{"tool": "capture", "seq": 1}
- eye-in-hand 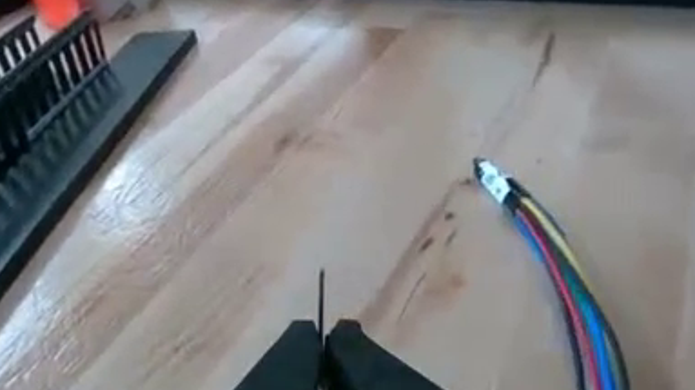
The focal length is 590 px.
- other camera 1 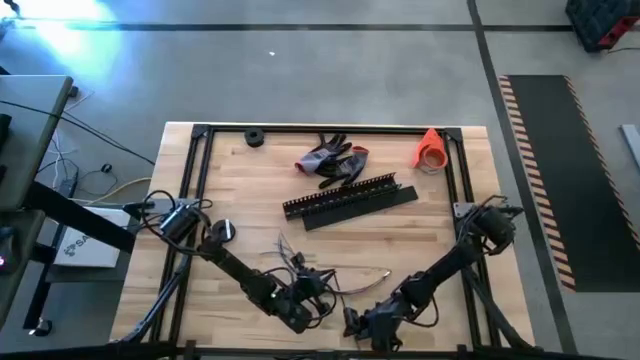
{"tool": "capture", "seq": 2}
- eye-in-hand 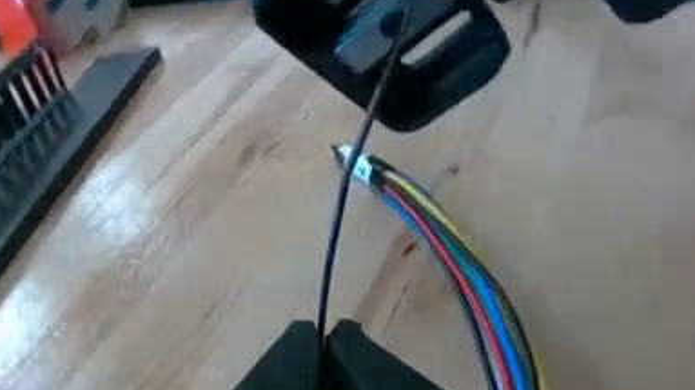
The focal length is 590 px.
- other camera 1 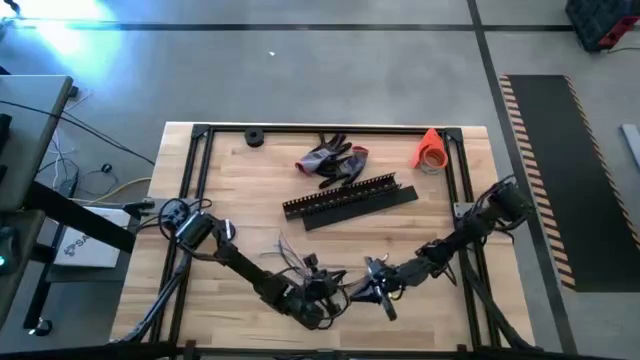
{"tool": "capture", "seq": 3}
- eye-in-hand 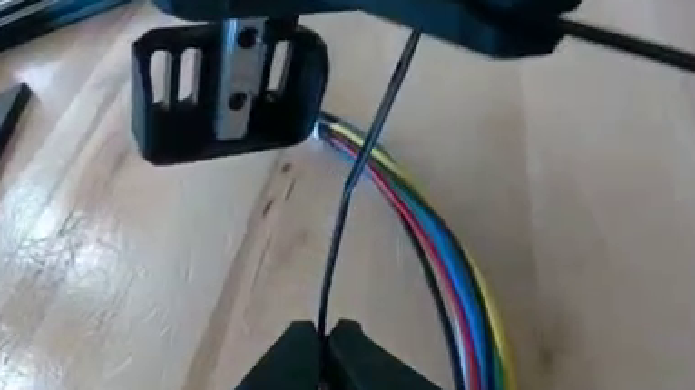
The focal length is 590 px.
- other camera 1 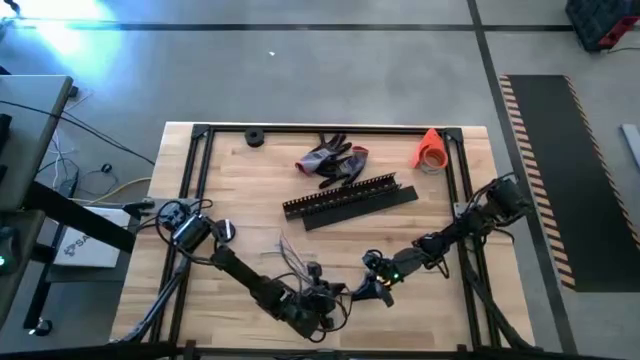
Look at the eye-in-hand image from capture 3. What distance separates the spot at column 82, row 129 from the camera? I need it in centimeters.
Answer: 33.0 cm from the camera.
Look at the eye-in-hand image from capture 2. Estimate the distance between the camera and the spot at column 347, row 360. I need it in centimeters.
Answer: It's 8.7 cm away.
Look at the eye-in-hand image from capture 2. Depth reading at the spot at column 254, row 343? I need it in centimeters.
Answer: I'd say 18.6 cm.
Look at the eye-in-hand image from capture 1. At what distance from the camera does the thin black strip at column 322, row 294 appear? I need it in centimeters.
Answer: Approximately 22.7 cm.
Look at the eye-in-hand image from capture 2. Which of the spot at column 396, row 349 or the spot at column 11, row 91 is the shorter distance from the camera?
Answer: I'd say the spot at column 396, row 349.
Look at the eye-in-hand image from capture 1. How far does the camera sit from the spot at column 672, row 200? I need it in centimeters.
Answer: The camera is 26.3 cm from the spot at column 672, row 200.
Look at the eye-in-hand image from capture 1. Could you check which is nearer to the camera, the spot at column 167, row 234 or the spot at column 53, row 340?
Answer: The spot at column 53, row 340, it seems.
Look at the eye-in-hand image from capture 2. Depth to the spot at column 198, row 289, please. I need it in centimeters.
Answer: Roughly 21.2 cm from the viewpoint.
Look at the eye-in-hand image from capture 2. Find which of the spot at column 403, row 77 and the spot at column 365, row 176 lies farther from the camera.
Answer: The more distant is the spot at column 365, row 176.
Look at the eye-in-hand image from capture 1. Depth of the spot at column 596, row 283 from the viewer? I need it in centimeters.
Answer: About 22.6 cm from the camera.
